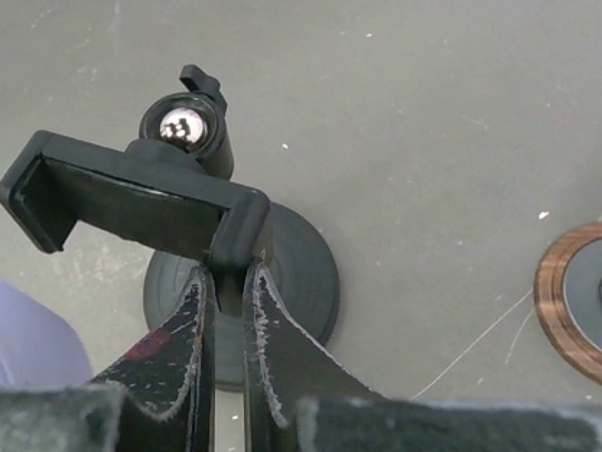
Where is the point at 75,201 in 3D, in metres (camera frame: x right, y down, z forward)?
(-0.067, -0.007, 0.162)

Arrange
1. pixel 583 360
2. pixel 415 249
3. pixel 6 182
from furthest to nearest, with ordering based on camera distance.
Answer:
pixel 415 249 → pixel 583 360 → pixel 6 182

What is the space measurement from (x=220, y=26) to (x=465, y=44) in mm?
175

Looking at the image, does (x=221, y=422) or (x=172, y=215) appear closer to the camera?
(x=221, y=422)

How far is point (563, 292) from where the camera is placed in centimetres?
31.6

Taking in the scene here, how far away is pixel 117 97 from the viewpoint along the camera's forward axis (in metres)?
0.39

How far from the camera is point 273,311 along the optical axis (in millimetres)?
111

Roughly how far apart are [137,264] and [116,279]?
16mm

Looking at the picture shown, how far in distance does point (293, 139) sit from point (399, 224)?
8.8 centimetres

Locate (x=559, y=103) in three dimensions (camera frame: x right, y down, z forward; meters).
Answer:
(0.164, -0.079, 0.373)

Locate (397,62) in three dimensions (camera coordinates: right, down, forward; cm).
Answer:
(6.6, -11.2, 39.1)

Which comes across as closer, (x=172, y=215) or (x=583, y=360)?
(x=172, y=215)

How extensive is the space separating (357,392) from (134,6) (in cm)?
42.0

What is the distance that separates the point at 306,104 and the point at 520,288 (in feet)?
0.57

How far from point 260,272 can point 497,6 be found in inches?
13.76

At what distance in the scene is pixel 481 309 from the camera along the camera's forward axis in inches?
12.71

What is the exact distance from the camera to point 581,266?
0.32 m

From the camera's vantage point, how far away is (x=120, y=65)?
40.1 cm

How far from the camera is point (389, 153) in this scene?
1.193 feet

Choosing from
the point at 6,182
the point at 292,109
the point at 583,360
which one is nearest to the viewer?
the point at 6,182

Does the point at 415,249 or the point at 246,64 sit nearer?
the point at 415,249

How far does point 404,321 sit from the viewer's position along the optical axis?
0.32m

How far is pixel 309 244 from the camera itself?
32.7 centimetres
